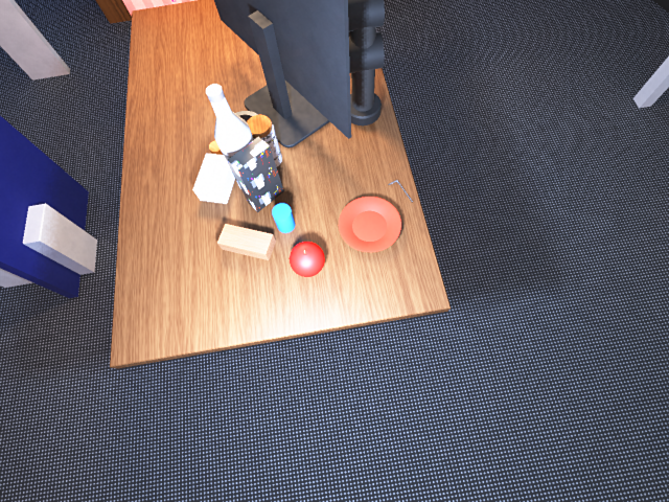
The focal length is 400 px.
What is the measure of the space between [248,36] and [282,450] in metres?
1.47

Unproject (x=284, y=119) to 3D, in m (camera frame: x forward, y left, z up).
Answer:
(1.083, 0.134, 0.353)

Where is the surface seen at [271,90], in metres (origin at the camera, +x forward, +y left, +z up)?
(1.028, 0.162, 0.410)

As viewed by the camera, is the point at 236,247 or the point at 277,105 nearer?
the point at 236,247

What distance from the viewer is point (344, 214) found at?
952mm

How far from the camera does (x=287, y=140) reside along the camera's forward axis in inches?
41.52

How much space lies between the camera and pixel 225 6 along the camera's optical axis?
997 millimetres

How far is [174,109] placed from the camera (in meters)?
1.13

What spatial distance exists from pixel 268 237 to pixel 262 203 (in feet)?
0.34

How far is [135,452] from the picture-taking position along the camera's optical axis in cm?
164.1

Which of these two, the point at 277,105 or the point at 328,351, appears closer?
the point at 277,105

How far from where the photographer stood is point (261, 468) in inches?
62.68

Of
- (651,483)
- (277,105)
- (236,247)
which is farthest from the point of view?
(651,483)

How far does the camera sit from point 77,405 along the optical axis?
1727mm

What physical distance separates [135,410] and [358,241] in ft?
4.52

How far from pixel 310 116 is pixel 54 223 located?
52.96 inches

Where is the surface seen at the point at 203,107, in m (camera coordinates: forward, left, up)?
(1.130, 0.369, 0.404)

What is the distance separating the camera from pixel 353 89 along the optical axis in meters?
0.99

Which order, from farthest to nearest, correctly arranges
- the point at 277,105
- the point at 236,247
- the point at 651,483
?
the point at 651,483
the point at 277,105
the point at 236,247

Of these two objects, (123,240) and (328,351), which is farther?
(328,351)

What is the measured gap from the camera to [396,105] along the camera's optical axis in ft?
7.49

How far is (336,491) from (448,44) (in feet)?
8.06

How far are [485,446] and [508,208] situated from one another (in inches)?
42.84
